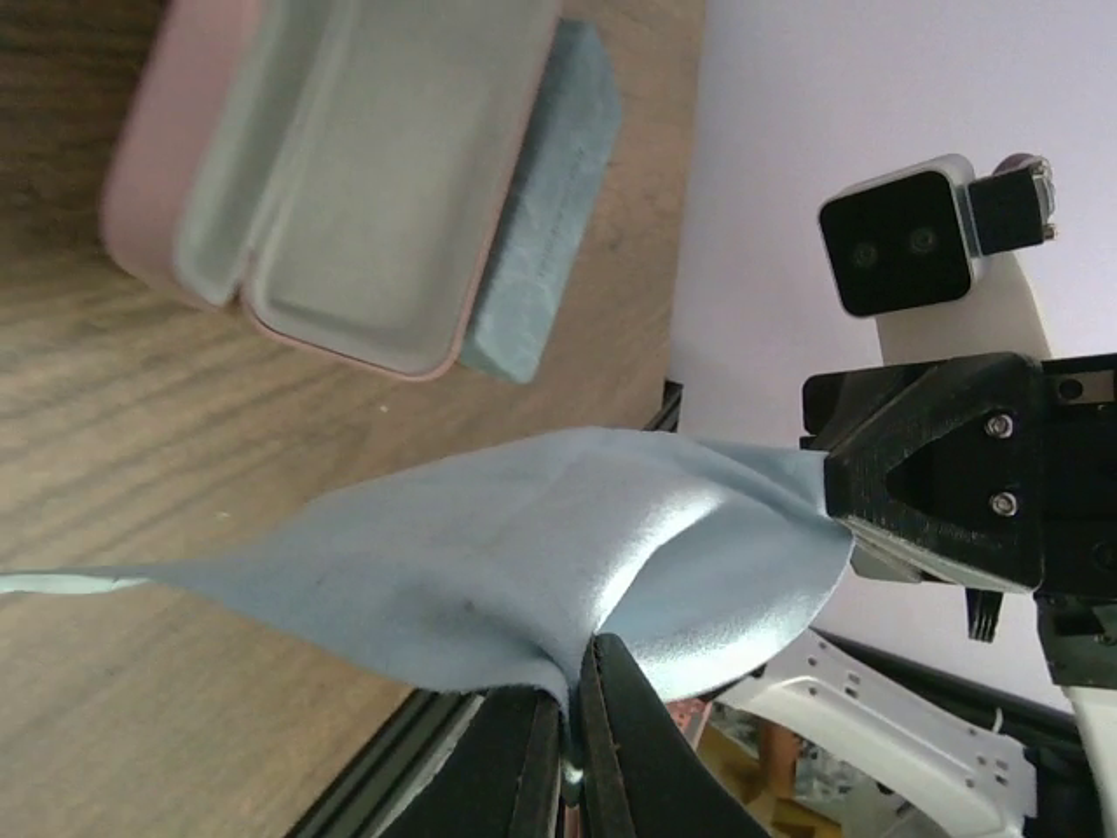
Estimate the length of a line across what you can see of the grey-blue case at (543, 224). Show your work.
Real span ≈ 16.6 cm
Endpoints: (497, 375), (600, 39)
Span in pixels = √((600 − 497)² + (375 − 39)²) = 351 px
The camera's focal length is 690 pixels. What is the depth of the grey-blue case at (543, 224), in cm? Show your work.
Depth = focal length × real span / span in pixels = 690 × 16.6 / 351 = 32.6 cm
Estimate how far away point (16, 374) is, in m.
0.16
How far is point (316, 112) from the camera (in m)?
0.22
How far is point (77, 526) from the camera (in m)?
0.18
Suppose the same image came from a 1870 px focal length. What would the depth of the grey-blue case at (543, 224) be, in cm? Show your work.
Depth = focal length × real span / span in pixels = 1870 × 16.6 / 351 = 88.4 cm
